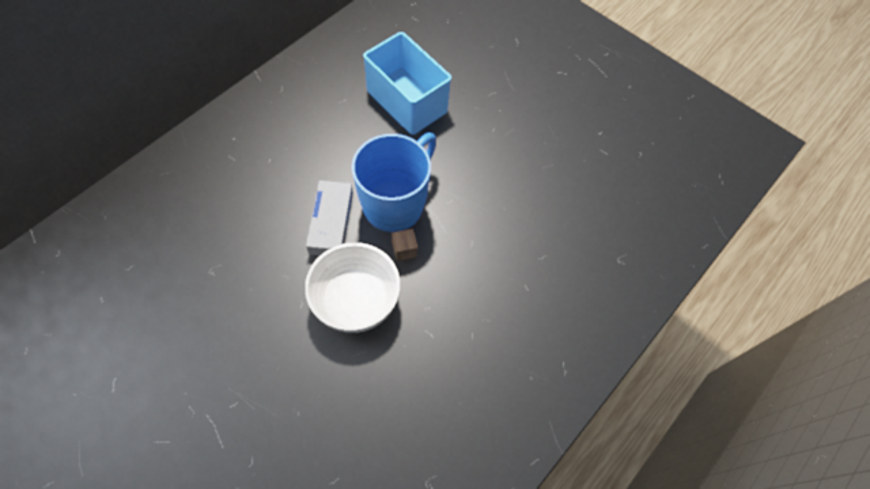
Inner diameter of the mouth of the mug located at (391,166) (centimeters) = 8.7
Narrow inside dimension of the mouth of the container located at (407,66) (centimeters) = 6.4
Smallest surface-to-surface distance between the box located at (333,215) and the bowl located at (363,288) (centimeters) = 0.7
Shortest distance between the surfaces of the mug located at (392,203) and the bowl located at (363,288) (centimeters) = 3.9
